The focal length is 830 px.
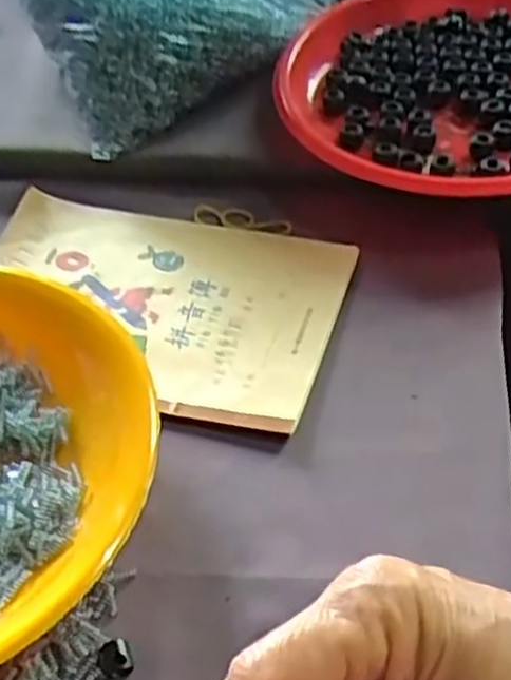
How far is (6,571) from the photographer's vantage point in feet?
1.170

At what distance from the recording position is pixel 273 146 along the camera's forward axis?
535 millimetres

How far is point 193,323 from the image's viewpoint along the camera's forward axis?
47.6 cm

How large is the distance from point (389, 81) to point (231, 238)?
0.158 metres

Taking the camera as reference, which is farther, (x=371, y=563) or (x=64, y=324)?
(x=64, y=324)

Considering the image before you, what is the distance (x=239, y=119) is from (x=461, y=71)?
149 mm

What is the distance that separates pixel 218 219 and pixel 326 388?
153 mm

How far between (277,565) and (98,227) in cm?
26.4

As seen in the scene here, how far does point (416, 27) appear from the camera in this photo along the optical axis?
617mm

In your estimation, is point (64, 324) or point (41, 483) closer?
point (41, 483)

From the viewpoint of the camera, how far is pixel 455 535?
1.217ft

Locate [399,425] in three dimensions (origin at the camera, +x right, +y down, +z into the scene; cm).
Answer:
(7.3, 4.4, 41.7)

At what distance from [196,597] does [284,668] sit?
18.0cm

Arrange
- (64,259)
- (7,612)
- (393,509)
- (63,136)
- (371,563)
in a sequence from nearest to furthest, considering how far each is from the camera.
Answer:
(371,563) → (7,612) → (393,509) → (64,259) → (63,136)

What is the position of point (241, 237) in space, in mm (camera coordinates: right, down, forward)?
(-7, -59, 523)

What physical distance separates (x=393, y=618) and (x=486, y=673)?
0.026m

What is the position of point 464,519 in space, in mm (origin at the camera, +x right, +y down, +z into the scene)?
(97, 83, 374)

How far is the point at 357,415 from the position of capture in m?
0.424

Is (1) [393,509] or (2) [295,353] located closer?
(1) [393,509]

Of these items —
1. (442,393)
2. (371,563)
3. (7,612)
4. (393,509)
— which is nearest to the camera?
(371,563)

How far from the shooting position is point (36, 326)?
448 mm

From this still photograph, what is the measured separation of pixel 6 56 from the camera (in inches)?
25.95

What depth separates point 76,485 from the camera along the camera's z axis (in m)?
0.387
